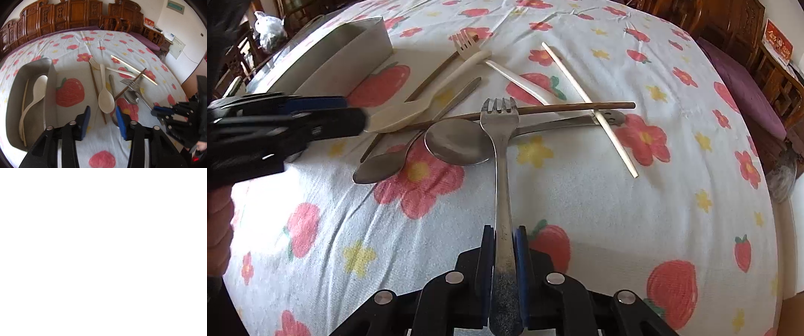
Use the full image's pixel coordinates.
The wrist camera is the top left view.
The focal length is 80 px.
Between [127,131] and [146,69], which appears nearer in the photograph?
[127,131]

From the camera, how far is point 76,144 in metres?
0.113

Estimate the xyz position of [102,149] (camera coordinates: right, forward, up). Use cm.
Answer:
(-0.1, 11.5, -11.2)

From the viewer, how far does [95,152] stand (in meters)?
0.109

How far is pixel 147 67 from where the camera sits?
0.917ft

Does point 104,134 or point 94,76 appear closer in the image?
point 104,134

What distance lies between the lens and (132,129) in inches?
2.83

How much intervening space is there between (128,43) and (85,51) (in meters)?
0.273

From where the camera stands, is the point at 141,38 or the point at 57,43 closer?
the point at 57,43

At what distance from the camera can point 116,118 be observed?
0.153m

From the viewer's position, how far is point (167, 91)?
0.223m

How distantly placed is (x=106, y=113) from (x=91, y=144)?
2.77 inches

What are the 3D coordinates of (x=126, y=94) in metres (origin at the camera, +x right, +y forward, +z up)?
(0.053, 0.181, -0.015)

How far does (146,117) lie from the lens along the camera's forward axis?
161 millimetres

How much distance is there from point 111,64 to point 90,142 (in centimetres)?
22.3

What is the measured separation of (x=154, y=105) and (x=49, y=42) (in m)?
0.545

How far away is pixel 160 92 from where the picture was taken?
213 millimetres

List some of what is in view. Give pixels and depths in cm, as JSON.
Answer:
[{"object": "metal tray", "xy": [51, 83], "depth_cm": 13.4}, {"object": "flowered tablecloth", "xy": [116, 42], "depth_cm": 36.3}, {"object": "white spoon", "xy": [105, 99], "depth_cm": 16.9}]
